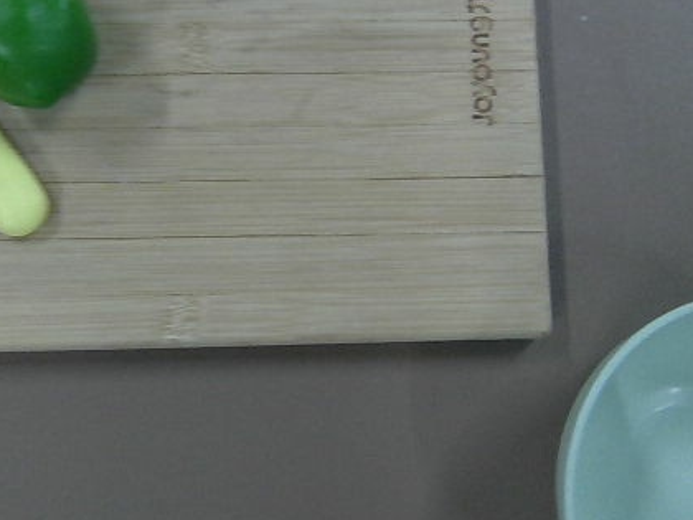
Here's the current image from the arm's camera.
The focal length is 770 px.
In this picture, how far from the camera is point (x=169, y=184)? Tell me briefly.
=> Estimated at 30.4 centimetres.
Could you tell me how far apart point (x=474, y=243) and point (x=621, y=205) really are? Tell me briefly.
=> 7.0 centimetres or so.
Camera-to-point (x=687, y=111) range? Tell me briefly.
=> That's 33.7 centimetres.
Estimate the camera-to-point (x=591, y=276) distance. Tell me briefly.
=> Point (x=591, y=276) sits about 32.4 centimetres away.
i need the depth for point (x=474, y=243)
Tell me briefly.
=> Somewhere near 30.8 centimetres.
